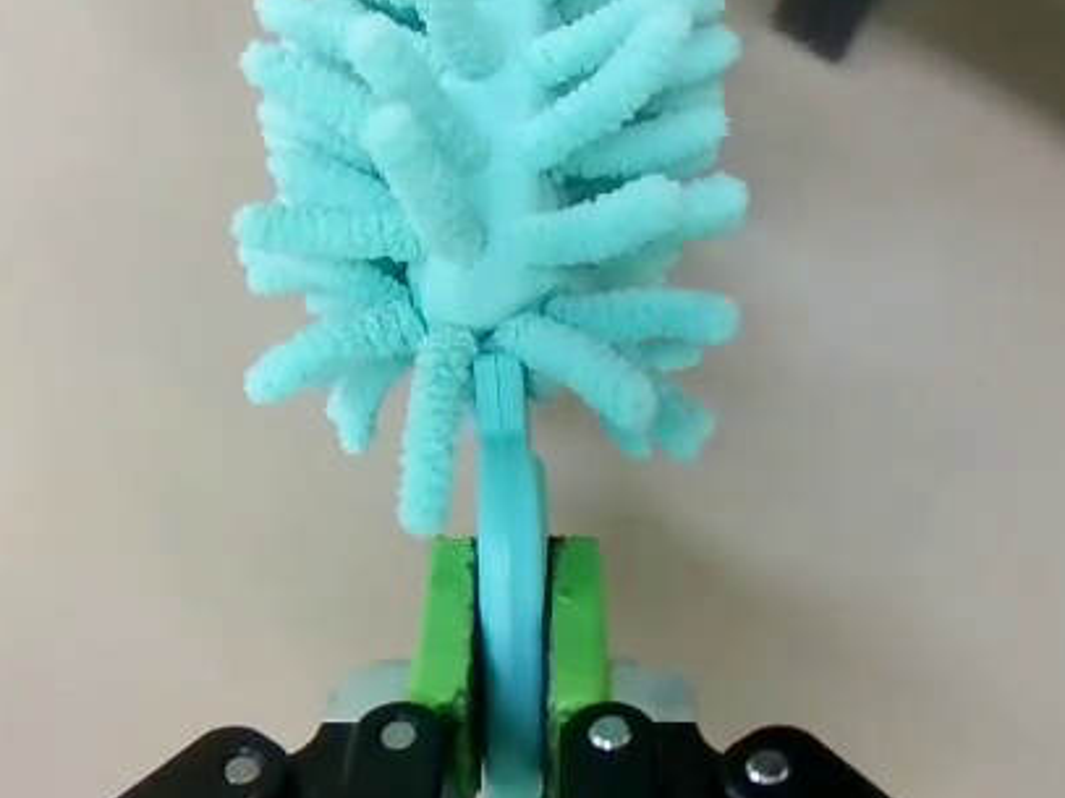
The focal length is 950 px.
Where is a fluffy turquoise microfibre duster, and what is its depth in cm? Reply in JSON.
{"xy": [493, 121], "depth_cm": 11.2}
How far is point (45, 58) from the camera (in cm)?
29.5
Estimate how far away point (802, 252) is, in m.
0.243
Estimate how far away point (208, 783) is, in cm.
9.1
